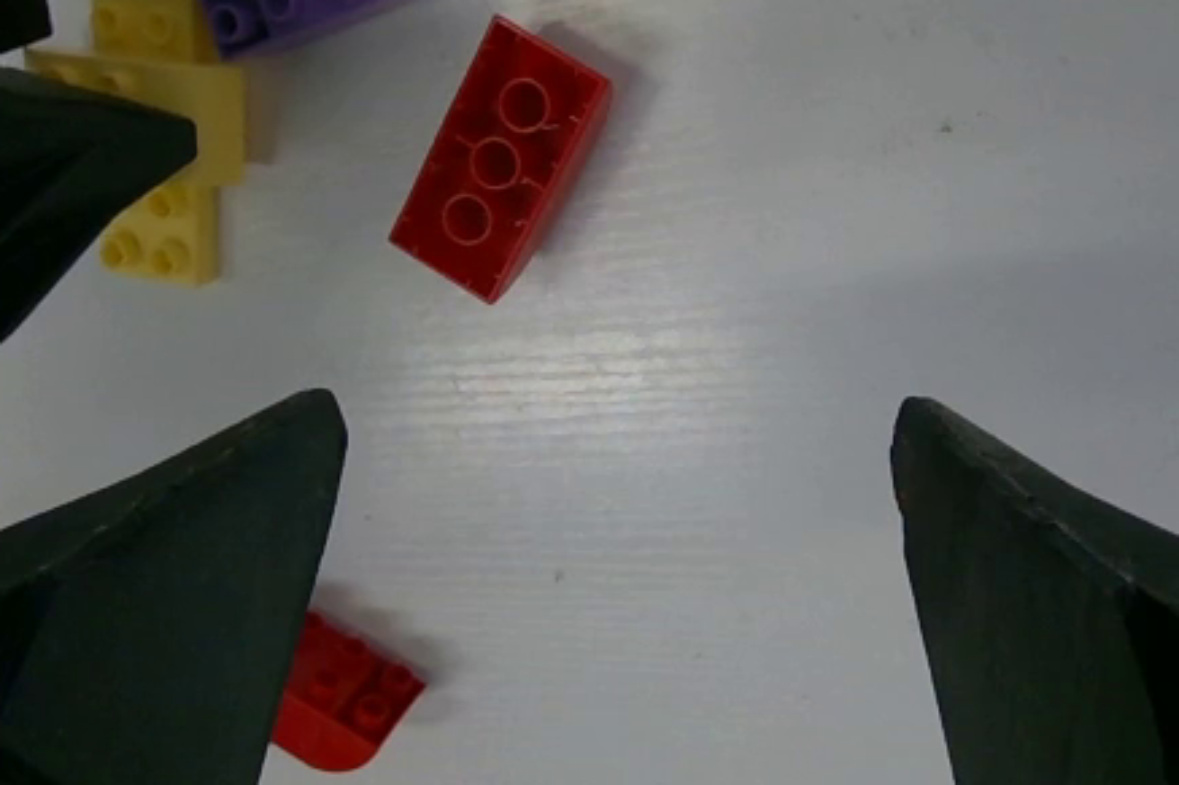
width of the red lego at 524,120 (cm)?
~3.5cm

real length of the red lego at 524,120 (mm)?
~63mm

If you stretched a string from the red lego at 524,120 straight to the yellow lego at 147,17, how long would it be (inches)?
~4.1in

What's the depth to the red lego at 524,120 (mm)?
~258mm

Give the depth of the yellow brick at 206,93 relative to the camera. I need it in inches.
~10.8in

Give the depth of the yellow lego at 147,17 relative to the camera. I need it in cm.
~27.1cm

